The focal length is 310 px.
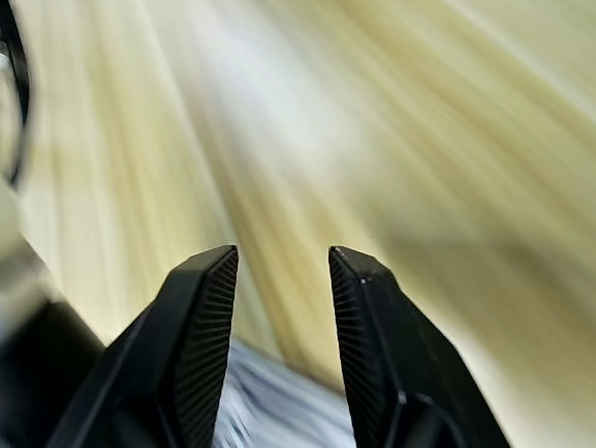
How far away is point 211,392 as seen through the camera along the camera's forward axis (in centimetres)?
6.8

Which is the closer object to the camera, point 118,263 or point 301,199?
point 301,199

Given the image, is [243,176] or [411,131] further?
[243,176]

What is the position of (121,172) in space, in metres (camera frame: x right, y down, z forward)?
(-0.170, -0.050, 0.301)

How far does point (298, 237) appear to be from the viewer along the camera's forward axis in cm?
15.3

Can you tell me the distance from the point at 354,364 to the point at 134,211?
259mm

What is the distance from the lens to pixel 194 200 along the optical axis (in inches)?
8.54

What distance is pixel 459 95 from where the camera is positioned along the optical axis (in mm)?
121

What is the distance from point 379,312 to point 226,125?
0.180 m

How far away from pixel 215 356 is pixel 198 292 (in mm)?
17

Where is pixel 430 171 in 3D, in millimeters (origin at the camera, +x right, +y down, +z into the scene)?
(51, -20, 123)

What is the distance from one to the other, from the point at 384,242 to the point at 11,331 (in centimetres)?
13.7

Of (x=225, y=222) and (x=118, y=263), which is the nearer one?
(x=225, y=222)

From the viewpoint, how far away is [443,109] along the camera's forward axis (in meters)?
0.124

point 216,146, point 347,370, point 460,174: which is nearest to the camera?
point 347,370

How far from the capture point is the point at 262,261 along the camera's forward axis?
0.542 ft

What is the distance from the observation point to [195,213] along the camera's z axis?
0.703 feet

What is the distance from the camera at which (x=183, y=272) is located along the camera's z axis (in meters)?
0.073

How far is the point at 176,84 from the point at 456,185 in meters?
0.240

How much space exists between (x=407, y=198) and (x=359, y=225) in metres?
0.022

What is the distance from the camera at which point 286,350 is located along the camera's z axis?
143mm

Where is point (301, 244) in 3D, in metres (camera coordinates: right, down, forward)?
(0.001, 0.010, 0.152)

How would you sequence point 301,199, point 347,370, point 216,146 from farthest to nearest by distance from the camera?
1. point 216,146
2. point 301,199
3. point 347,370
